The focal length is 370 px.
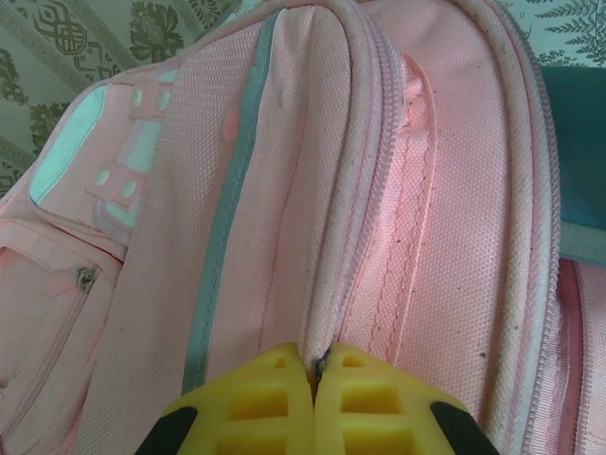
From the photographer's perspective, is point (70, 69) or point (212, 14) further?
point (212, 14)

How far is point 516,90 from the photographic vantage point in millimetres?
100

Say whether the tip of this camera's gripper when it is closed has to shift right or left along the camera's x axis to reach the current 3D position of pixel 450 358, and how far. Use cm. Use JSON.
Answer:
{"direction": "right", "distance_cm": 3.3}

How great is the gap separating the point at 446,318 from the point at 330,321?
3.0 cm

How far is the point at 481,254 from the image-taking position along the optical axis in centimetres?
9.3

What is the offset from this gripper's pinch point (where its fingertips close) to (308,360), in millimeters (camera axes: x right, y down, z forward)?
(-1, -6, -15)

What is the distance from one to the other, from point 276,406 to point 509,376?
5.5 cm

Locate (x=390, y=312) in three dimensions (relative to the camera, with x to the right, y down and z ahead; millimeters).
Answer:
(22, 22, 95)

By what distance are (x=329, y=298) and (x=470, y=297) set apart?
36 mm

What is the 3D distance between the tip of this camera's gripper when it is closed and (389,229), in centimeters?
4.0

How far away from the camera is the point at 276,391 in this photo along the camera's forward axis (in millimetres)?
70

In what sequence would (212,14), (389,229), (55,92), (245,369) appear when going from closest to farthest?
1. (245,369)
2. (389,229)
3. (55,92)
4. (212,14)

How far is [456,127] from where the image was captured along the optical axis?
0.338ft

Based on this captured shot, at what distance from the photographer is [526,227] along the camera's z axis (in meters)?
0.091

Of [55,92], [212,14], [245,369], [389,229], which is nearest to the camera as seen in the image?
[245,369]

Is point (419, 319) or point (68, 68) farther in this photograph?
point (68, 68)

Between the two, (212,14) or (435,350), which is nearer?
(435,350)

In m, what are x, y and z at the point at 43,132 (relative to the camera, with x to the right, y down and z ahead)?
(-0.254, -0.092, 0.352)

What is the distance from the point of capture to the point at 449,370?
8.8 centimetres

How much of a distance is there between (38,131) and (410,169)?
15.12 inches

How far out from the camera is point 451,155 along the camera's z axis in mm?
101

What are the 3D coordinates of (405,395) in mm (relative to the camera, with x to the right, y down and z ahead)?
(18, 30, 66)

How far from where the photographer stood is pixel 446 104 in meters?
0.106

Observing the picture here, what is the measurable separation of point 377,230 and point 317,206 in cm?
1.8

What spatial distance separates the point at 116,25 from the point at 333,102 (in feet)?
1.211

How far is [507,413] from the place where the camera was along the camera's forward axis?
83mm

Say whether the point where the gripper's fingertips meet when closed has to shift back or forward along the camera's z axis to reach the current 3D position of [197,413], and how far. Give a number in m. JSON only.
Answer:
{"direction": "back", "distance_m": 0.032}
